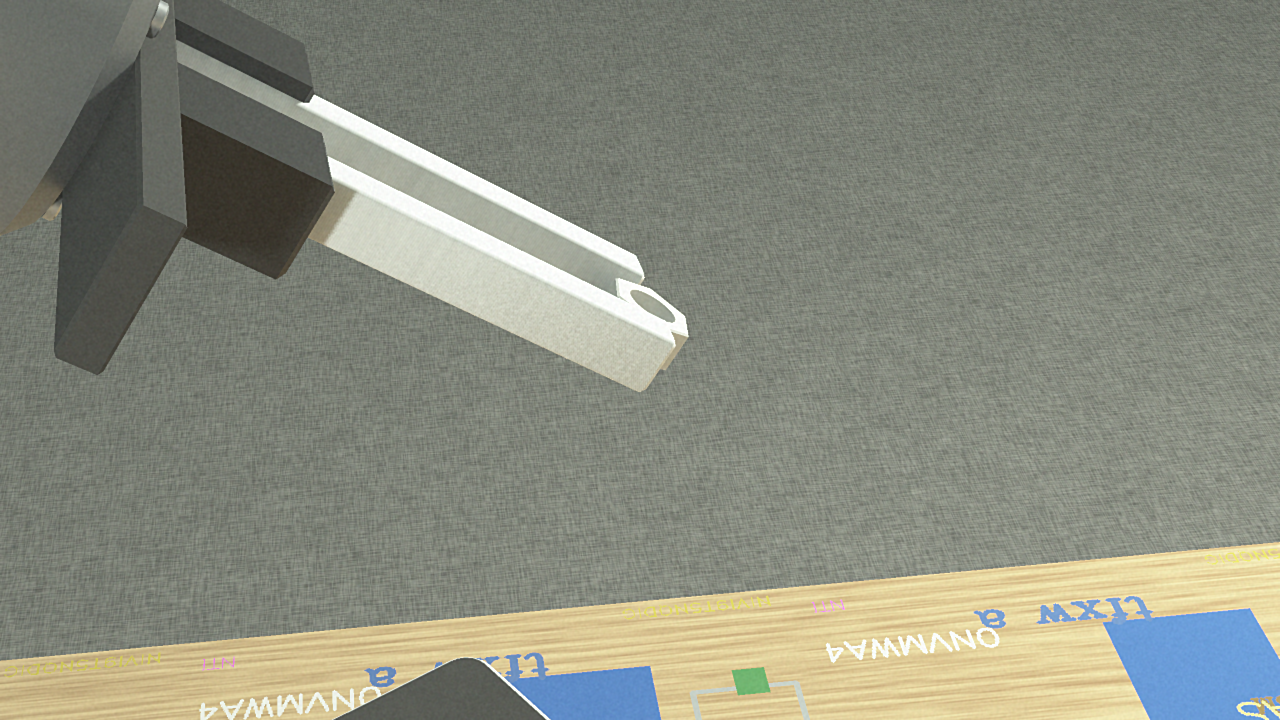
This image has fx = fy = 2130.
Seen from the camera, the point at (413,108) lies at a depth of 2.61 meters.
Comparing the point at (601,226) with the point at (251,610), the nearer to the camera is the point at (251,610).
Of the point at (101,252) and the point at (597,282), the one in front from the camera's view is the point at (101,252).
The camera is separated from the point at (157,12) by 0.27 meters.
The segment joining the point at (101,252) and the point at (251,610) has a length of 1.60 meters.
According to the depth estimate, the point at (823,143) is 2.52 meters from the camera.
